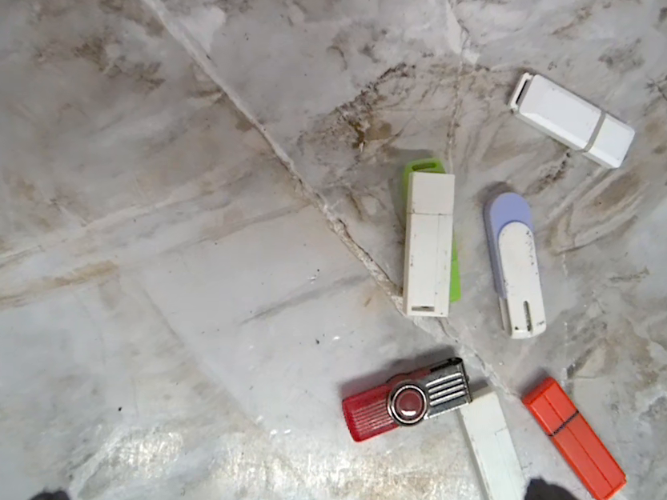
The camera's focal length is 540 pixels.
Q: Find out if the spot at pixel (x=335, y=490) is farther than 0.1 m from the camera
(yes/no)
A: yes
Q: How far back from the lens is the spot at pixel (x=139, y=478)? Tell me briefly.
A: About 0.232 m from the camera.
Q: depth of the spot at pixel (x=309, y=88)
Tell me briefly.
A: Its depth is about 0.228 m.
